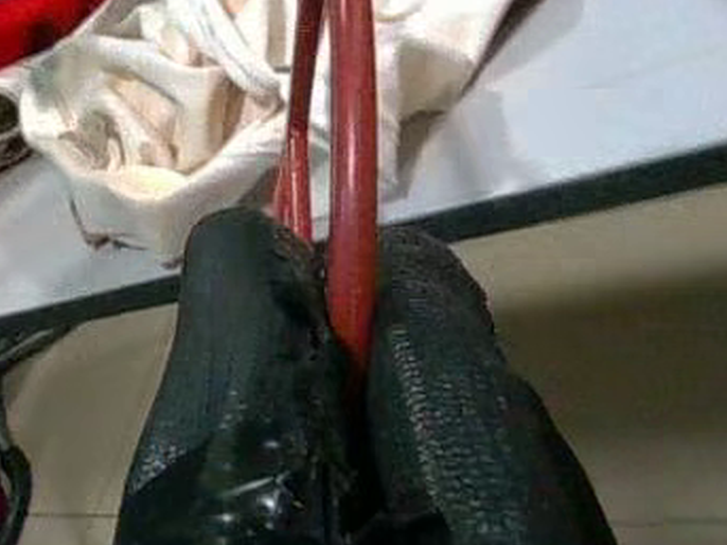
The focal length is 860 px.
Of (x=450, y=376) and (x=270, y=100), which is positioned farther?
(x=270, y=100)

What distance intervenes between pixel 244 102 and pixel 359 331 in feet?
0.981

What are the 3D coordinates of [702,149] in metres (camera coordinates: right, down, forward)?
(0.092, -0.034, 0.243)

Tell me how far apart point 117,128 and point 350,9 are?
312 mm

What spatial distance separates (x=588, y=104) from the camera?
0.277 m

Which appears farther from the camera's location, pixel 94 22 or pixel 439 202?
pixel 94 22

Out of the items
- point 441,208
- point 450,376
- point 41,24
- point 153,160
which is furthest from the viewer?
point 41,24

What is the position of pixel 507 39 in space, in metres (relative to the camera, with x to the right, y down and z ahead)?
(0.054, -0.087, 0.320)

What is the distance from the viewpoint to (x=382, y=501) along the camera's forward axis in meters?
0.064

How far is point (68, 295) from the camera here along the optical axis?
0.376m

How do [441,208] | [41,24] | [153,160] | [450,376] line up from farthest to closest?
[41,24] → [153,160] → [441,208] → [450,376]

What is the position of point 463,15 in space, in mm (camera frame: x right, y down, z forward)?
(37, -95, 314)

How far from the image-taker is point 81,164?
1.201ft

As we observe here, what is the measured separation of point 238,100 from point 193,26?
38 millimetres

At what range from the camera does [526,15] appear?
1.059 ft

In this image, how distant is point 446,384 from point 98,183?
0.997 feet

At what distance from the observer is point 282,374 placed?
0.064m

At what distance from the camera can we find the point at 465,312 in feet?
0.244

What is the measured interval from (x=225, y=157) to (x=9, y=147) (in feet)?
0.929

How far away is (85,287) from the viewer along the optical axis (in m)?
0.373

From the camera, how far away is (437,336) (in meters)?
0.071

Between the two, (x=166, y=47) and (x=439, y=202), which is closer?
(x=439, y=202)

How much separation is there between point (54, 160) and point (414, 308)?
1.081 feet
